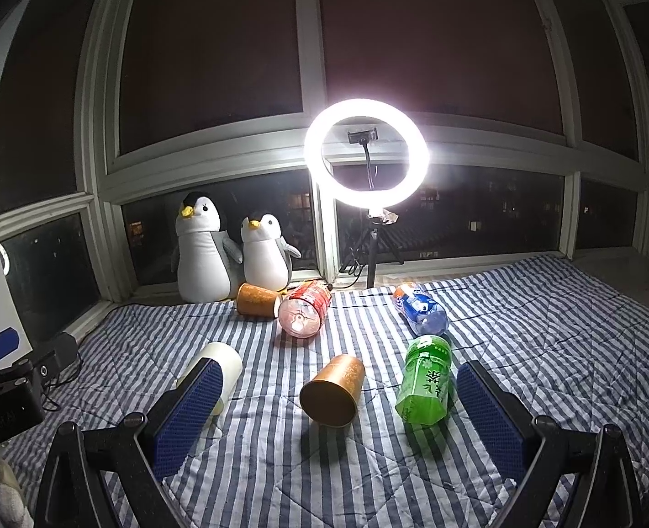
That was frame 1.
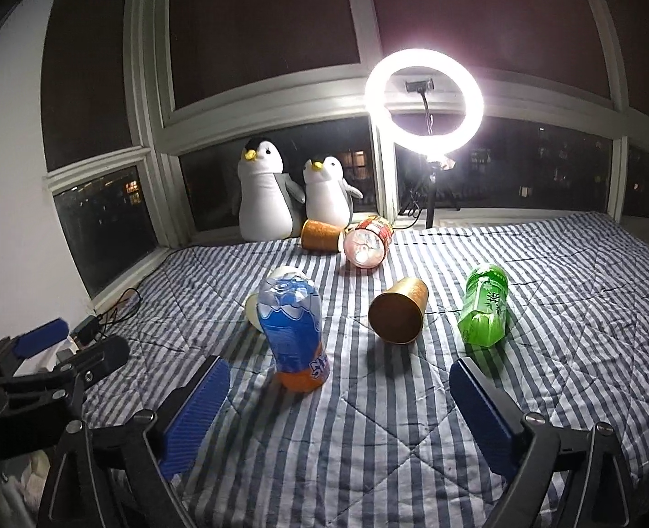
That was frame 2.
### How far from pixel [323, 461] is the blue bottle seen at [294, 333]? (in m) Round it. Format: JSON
{"value_m": 0.13}

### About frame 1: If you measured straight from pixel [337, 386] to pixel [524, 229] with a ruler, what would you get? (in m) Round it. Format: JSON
{"value_m": 0.87}

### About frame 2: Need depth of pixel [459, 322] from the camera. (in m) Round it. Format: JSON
{"value_m": 0.32}

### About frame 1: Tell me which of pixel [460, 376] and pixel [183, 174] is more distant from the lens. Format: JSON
{"value": "pixel [183, 174]"}

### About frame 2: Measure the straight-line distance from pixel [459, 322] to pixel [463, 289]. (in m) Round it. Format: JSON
{"value_m": 0.14}

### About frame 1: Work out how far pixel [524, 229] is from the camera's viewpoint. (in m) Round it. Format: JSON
{"value_m": 0.79}

